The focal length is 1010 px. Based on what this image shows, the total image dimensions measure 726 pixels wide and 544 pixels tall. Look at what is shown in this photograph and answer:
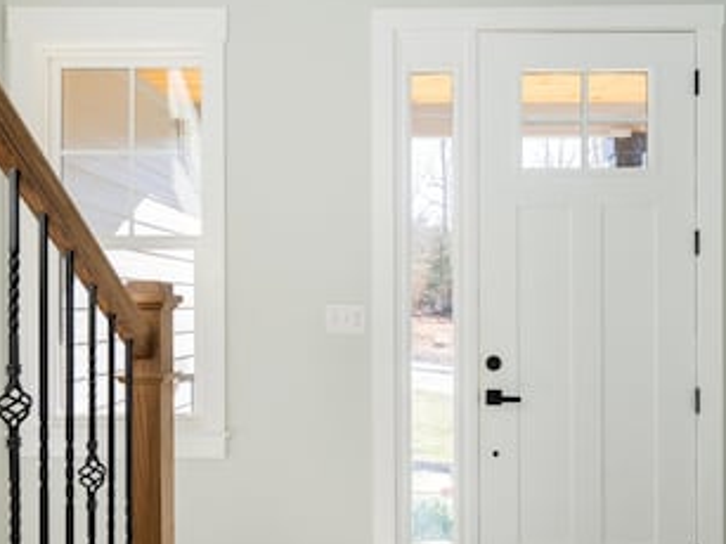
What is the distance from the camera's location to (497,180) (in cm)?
398

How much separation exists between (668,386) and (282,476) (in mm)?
1555

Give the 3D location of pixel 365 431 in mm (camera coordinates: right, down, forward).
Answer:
(11, 628, 3972)

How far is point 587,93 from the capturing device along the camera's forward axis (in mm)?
3999

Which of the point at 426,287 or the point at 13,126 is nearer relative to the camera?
the point at 13,126

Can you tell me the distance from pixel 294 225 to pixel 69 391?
1994 mm

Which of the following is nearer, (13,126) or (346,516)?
(13,126)

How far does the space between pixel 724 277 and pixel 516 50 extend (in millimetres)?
1206

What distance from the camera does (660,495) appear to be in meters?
3.91

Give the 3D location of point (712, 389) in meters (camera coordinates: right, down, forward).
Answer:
(1.36, 0.46, 3.89)

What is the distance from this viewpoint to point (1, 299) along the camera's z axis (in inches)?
156

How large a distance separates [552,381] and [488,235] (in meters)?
0.63

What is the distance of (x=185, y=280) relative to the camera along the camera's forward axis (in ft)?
13.3

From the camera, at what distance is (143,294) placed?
2.10 meters

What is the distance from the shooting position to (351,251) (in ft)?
13.1

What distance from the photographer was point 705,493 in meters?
3.89

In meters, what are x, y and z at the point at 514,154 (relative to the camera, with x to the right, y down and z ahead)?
(0.60, -0.46, 3.99)

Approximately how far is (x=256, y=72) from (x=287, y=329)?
1.02m

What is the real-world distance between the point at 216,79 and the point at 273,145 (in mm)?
340

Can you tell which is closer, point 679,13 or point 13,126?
point 13,126

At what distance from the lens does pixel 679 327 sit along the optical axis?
3928 mm
